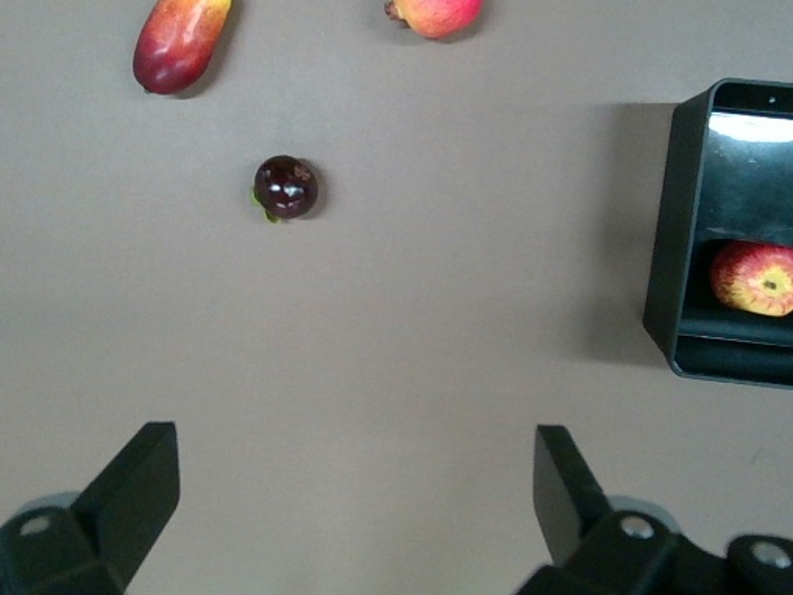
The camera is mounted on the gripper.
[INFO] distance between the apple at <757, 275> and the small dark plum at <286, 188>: 41.9 centimeters
